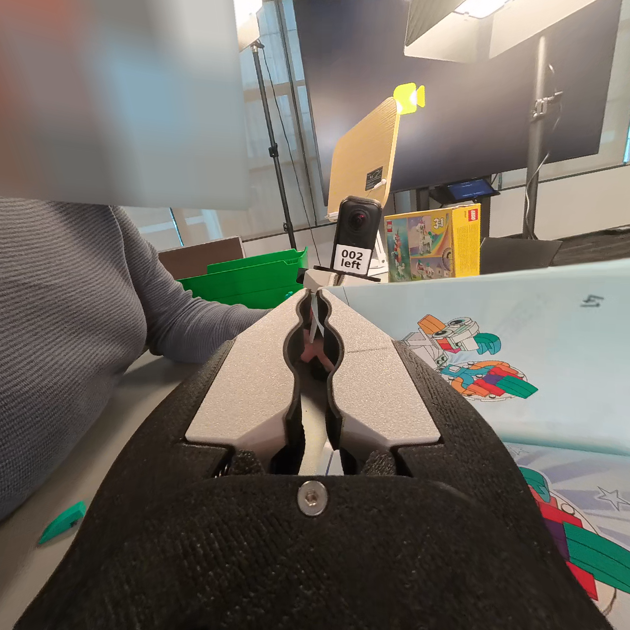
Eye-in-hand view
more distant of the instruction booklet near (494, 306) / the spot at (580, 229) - The spot at (580, 229)
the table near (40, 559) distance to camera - 16 cm
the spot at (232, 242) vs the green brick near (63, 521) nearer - The green brick near (63, 521)
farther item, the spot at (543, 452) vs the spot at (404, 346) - The spot at (543, 452)
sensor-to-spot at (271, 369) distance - 8 cm
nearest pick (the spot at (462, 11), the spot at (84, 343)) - The spot at (84, 343)
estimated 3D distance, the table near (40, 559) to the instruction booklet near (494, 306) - 31 cm
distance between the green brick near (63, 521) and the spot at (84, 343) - 13 cm
